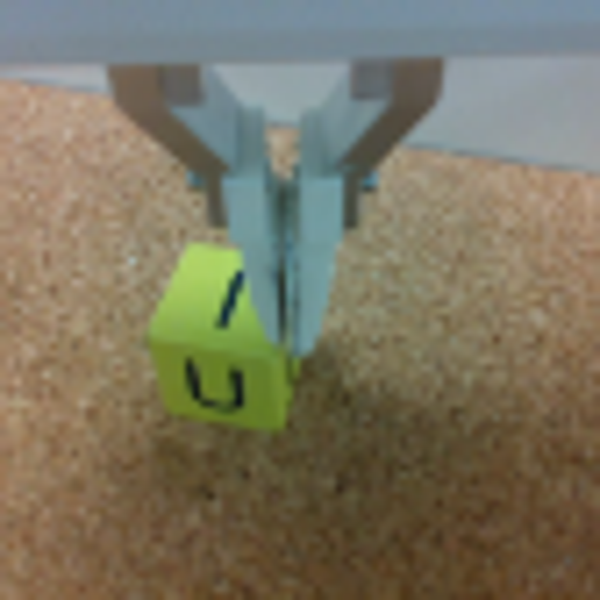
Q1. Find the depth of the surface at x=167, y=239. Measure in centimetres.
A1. It's about 25.6 cm away.

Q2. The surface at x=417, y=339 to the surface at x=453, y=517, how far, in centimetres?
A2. 5.8 cm

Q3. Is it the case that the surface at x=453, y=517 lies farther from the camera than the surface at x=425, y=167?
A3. no

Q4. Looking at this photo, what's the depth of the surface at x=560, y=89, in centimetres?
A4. Close to 30.2 cm.

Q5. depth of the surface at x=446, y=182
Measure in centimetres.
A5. Looks like 27.7 cm.

